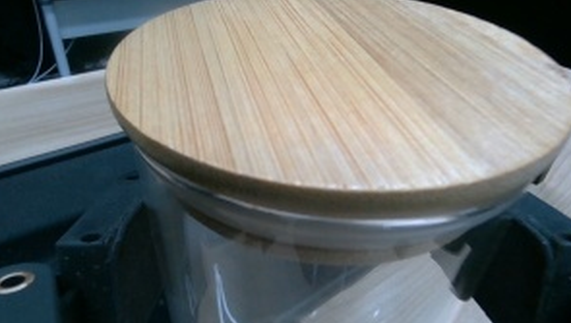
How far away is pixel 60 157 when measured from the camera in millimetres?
291

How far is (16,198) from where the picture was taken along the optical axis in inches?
10.13

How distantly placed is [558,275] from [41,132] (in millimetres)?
377

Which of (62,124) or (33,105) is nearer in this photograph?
(62,124)

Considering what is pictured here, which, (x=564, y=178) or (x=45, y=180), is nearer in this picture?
(x=45, y=180)

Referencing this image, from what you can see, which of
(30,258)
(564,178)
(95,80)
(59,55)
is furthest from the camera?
(59,55)

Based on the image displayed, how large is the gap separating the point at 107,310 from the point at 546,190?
338 millimetres

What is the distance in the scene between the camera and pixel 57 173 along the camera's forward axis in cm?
28.0

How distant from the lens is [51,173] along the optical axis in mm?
280

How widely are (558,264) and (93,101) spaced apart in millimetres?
407

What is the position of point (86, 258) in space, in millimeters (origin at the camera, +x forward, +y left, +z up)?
(64, 32, -15)

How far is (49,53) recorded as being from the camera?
1687 mm

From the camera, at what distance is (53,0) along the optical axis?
1.51 metres

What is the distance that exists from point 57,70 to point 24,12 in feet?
0.87

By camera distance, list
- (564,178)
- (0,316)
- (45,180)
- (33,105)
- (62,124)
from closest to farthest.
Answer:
(0,316)
(45,180)
(564,178)
(62,124)
(33,105)

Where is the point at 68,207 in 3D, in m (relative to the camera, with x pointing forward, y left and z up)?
(0.253, 0.135, -0.029)

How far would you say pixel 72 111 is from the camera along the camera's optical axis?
0.38 meters

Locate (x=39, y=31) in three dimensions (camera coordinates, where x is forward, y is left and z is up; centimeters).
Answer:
(166.6, 101.0, 53.3)

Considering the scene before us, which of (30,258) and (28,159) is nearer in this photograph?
(30,258)

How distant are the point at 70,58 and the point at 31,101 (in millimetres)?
1530

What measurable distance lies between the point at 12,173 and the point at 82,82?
0.18 m

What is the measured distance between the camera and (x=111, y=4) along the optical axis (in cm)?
161.8

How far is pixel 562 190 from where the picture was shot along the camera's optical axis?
322mm
